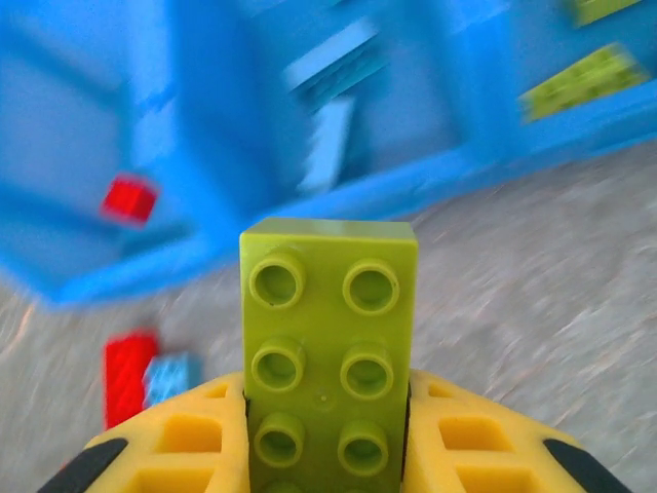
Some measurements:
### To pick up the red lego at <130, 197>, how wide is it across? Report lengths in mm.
35

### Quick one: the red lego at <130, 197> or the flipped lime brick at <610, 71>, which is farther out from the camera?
red lego

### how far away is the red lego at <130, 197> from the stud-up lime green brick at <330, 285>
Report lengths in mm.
297

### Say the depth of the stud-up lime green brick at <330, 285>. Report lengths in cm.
7.3

